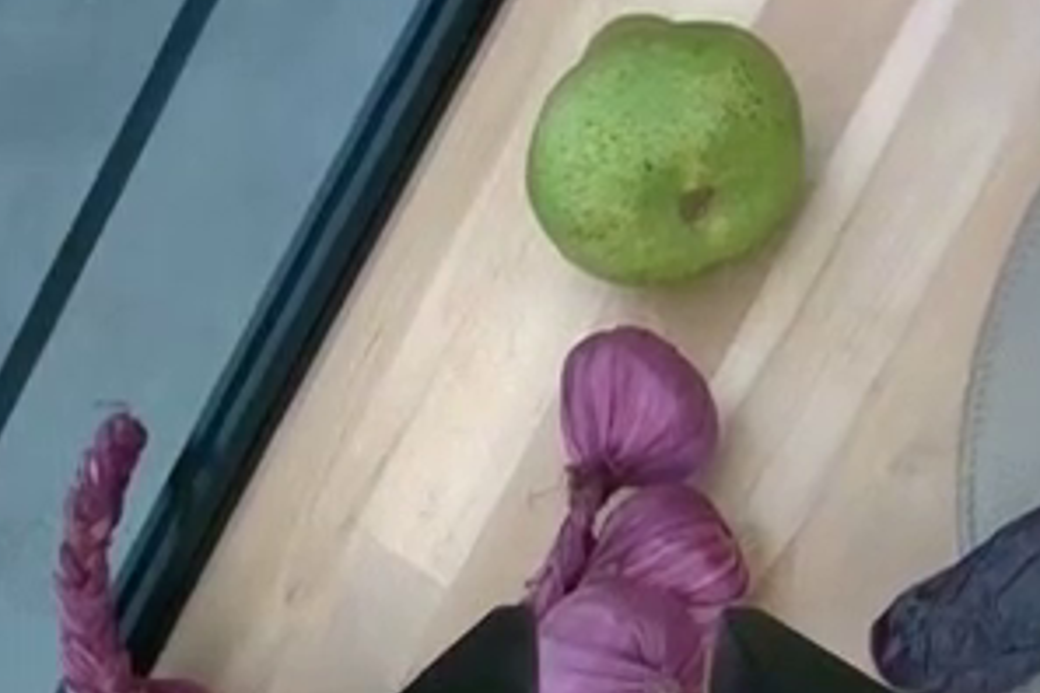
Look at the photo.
Relative to the camera, the green fruit @ (x=663, y=152) sits at a depth of 31.1 centimetres.
A grasp on the green fruit @ (x=663, y=152) requires a jaw opening of about 7.8 centimetres.
